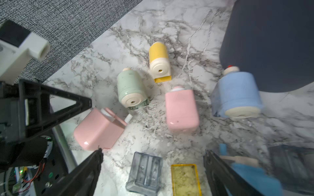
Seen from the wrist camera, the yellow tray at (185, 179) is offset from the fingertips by 2.4 inches right.
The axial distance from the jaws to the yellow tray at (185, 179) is 2.2 inches.
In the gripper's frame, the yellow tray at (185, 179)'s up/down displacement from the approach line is 5.4 inches down.
